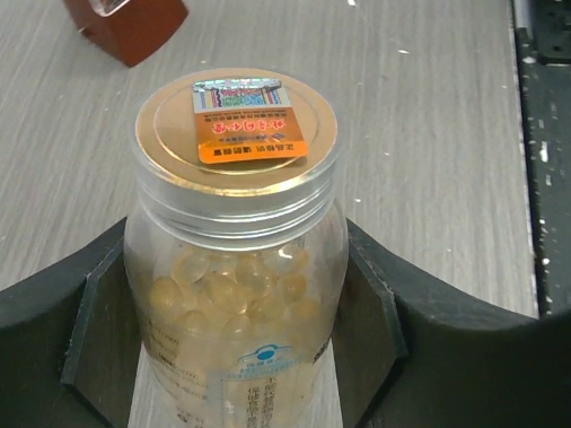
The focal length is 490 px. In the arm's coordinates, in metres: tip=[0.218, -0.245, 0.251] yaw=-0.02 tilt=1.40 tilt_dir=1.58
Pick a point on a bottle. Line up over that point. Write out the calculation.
Bottle: at (235, 234)
Going straight down, the gripper lands at: (233, 222)
Error right in the image ≈ 0.014 m
Error up in the image ≈ -0.027 m
Image right, in the arm's axes = (cos(yaw), sin(yaw)) = (cos(-0.02), sin(-0.02)) = (1.000, -0.020)
Image up, in the arm's axes = (-sin(yaw), cos(yaw)) = (0.020, 1.000)
Move = error right × image right + error up × image up = 0.014 × (1.000, -0.020) + (-0.027) × (0.020, 1.000) = (0.013, -0.027) m
Target = tip + move = (0.218, -0.245) + (0.013, -0.027) = (0.231, -0.272) m
Length of the move = √(0.013² + (-0.027)²) = 0.030 m
Lined up already (within 0.02 m)? 0.030 ≥ 0.02, so no
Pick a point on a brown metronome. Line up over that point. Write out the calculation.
Brown metronome: at (122, 0)
Going straight down, the gripper lands at: (233, 222)
Error right in the image ≈ -0.144 m
Error up in the image ≈ 0.304 m
Image right, in the arm's axes = (cos(yaw), sin(yaw)) = (cos(-0.02), sin(-0.02)) = (1.000, -0.020)
Image up, in the arm's axes = (-sin(yaw), cos(yaw)) = (0.020, 1.000)
Move = error right × image right + error up × image up = -0.144 × (1.000, -0.020) + 0.304 × (0.020, 1.000) = (-0.138, 0.307) m
Target = tip + move = (0.218, -0.245) + (-0.138, 0.307) = (0.080, 0.062) m
Length of the move = √((-0.138)² + 0.307²) = 0.337 m
Lined up already (within 0.02 m)? 0.337 ≥ 0.02, so no
